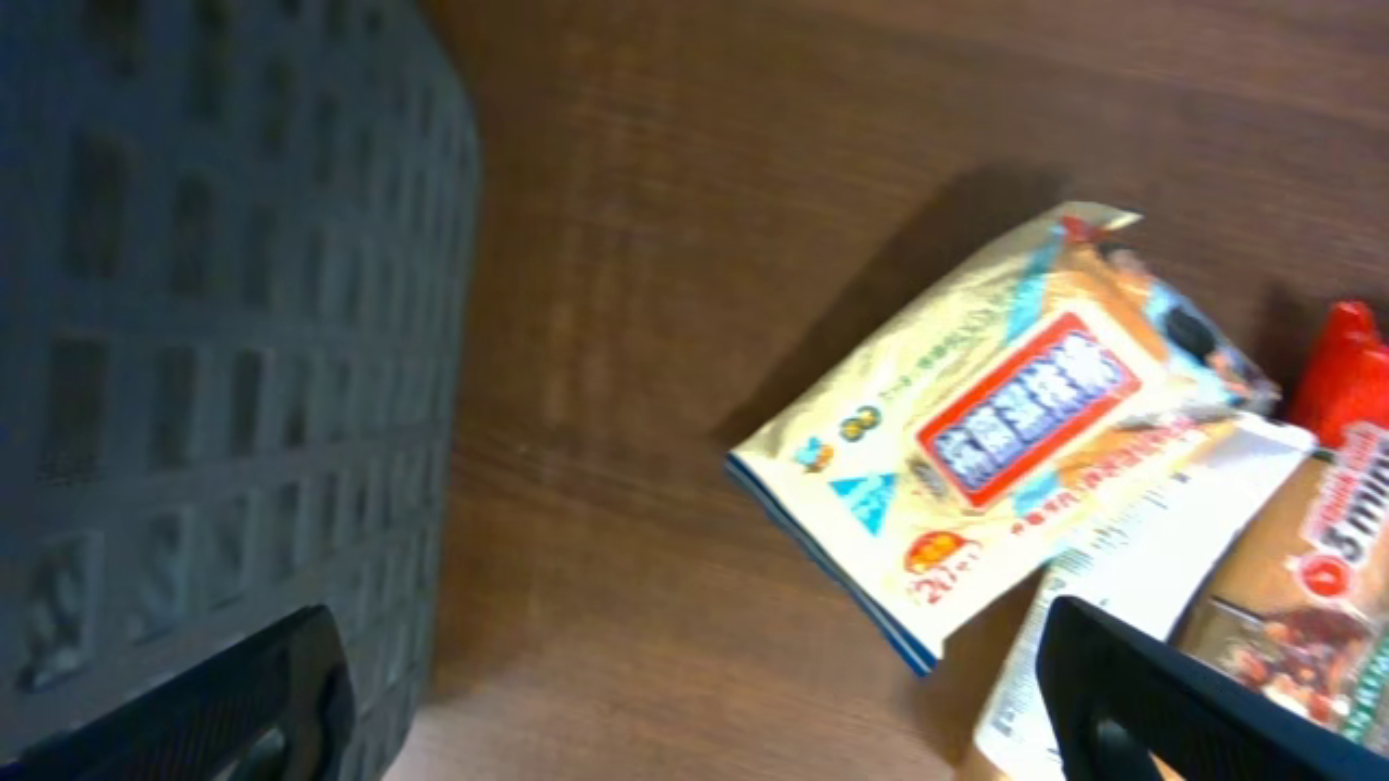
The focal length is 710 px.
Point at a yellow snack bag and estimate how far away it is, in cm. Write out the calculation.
Location: (1049, 382)
Endpoints: (823, 563), (1171, 289)
Span in the image = √((1171 - 823)² + (563 - 289)²) = 443 px
Actual span ≈ 18.4 cm
Depth = focal length × actual span / span in the image = 710 × 18.4 / 443 = 29.5 cm
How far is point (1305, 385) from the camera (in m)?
0.312
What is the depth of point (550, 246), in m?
0.361
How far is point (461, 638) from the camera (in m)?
0.366
